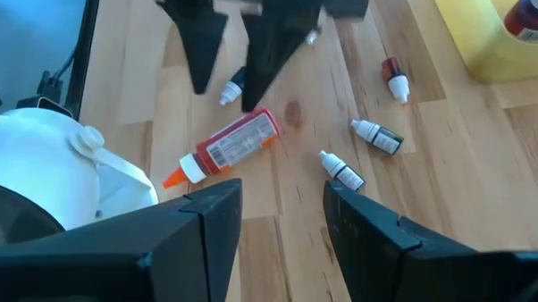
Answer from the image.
(1) To line the white-capped bottle @ x=340, y=171 up horizontally with the small red bottle @ x=523, y=17 in the image, which way should it not slide, right or left?
Solution: left
(2) Suppose an object were set at the exact midpoint of the orange bottle @ x=252, y=131 and the white-capped bottle @ x=340, y=171. Would it show up left of the orange bottle @ x=252, y=131 in the image?
Solution: no
(3) Seen from the reverse side of a transparent slide of this photo, which side of the orange bottle @ x=252, y=131 is the small red bottle @ x=523, y=17 on: right or left?
Solution: left
